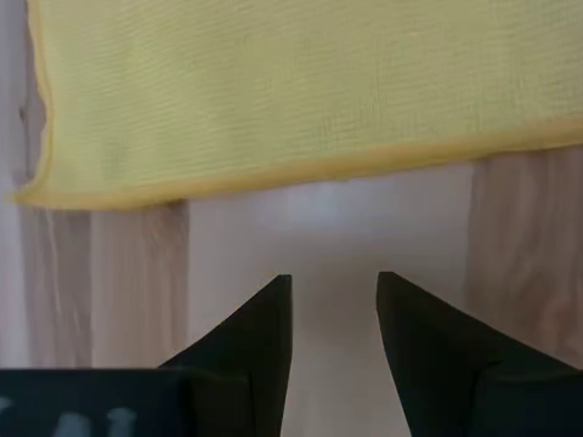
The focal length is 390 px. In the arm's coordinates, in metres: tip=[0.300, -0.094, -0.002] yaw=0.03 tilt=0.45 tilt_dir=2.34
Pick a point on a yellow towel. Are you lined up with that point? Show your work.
Yellow towel: pixel (215, 96)
Where the gripper would land: (337, 286)
Gap right in the image ≈ -0.038 m
Gap up in the image ≈ 0.058 m
Image right, in the arm's axes = (cos(yaw), sin(yaw)) = (cos(0.03), sin(0.03)) = (1.000, 0.030)
Image up, in the arm's axes = (-sin(yaw), cos(yaw)) = (-0.030, 1.000)
Move = gap right * image right + gap up * image up = -0.038 * (1.000, 0.030) + 0.058 * (-0.030, 1.000) = (-0.040, 0.057) m
Target = tip + move = (0.300, -0.094) + (-0.040, 0.057) = (0.260, -0.037) m
Distance to move = sqrt((-0.040)^2 + 0.057^2) = 0.070 m
Lined up (within 0.02 m)? 0.070 >= 0.02, so no
